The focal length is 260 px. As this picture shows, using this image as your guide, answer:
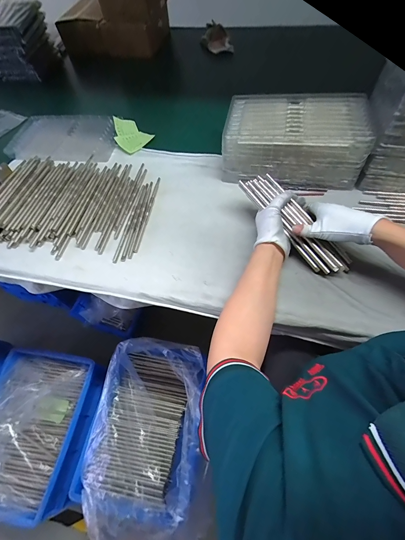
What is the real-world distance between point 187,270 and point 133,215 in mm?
186

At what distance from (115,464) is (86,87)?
4.509 feet

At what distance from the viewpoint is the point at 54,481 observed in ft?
2.304

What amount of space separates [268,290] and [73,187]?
486 millimetres

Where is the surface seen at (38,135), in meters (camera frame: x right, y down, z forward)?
(-0.456, -0.373, 0.731)

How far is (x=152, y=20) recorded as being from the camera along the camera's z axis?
3.025ft

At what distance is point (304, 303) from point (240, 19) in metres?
1.041

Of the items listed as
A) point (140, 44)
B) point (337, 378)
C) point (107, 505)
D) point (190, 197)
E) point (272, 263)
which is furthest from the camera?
point (140, 44)

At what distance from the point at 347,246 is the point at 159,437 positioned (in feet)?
2.314

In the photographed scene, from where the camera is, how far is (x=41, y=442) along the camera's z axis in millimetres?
741

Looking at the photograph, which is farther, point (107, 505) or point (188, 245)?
point (107, 505)

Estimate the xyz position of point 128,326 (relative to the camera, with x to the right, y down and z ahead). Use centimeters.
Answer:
(-31.3, 24.0, 111.1)

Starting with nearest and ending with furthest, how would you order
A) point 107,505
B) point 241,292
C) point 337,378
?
point 337,378
point 241,292
point 107,505

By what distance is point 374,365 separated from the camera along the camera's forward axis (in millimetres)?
257

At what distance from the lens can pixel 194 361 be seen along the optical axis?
801 mm

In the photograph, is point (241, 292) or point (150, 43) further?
point (150, 43)

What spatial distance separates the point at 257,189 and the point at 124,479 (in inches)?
30.57

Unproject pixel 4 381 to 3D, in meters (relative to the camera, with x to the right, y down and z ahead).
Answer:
(-0.632, 0.356, 0.840)

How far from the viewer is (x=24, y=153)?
2.295 ft

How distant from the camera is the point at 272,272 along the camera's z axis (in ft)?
1.405

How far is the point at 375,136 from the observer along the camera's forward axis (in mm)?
458

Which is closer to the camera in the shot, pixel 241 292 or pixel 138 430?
pixel 241 292

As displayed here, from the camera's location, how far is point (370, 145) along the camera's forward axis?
472 mm
